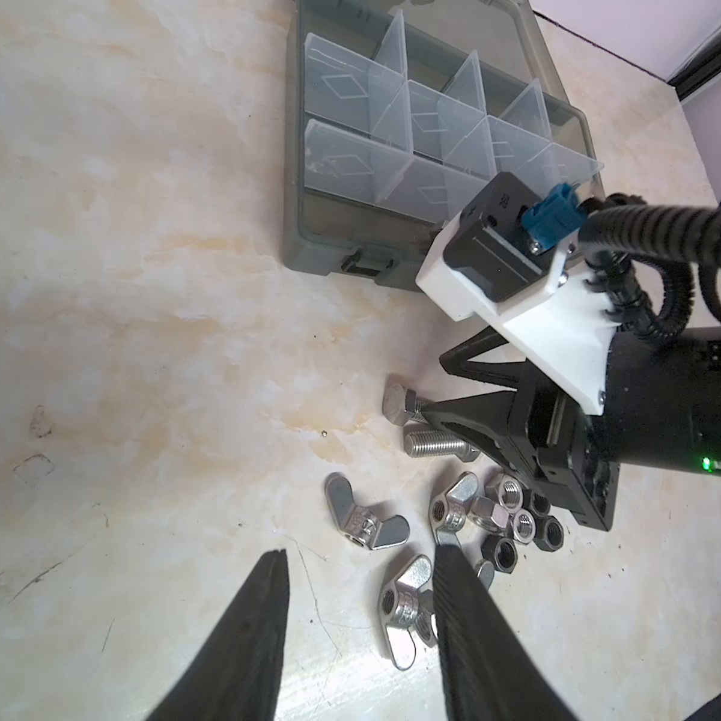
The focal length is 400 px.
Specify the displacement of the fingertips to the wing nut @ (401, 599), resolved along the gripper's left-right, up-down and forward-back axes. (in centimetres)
Right: 2.7 centimetres, down: 13.5 centimetres, forward: 8.1 centimetres
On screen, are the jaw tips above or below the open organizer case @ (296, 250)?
Below
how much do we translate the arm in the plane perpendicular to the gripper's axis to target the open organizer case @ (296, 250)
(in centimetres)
Left: 3.3 centimetres, up: 2.7 centimetres
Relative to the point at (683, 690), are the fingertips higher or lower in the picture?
Higher
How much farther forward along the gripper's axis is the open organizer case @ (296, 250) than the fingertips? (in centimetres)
17.9 centimetres
